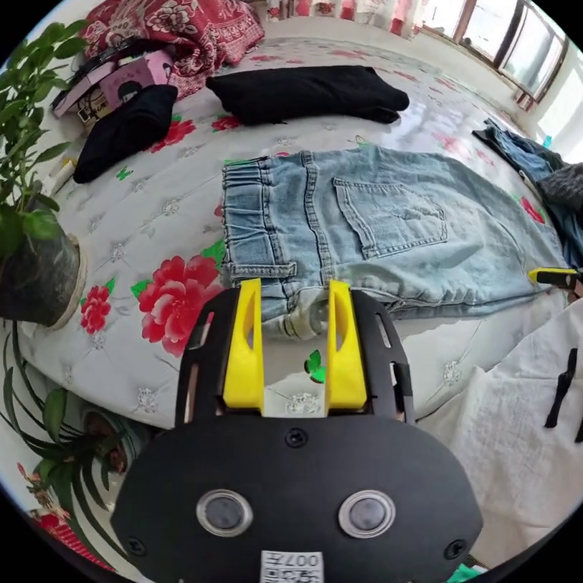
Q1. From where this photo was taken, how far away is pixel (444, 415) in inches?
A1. About 7.1 inches.

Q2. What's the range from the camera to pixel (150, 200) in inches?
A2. About 10.3 inches.

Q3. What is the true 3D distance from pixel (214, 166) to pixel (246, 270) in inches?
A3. About 8.9 inches.

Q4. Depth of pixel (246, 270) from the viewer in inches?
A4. About 7.2 inches.

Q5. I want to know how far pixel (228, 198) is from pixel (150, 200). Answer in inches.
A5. About 7.2 inches.

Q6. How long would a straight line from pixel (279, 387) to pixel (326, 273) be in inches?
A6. About 4.9 inches.

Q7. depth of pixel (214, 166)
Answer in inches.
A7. About 11.0 inches.

